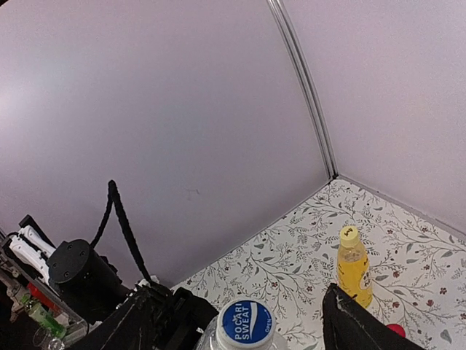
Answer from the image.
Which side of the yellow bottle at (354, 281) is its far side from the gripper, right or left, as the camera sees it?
right

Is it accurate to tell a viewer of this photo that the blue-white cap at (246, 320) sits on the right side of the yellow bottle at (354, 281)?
no

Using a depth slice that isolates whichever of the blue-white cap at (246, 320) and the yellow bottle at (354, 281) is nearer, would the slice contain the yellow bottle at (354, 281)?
no

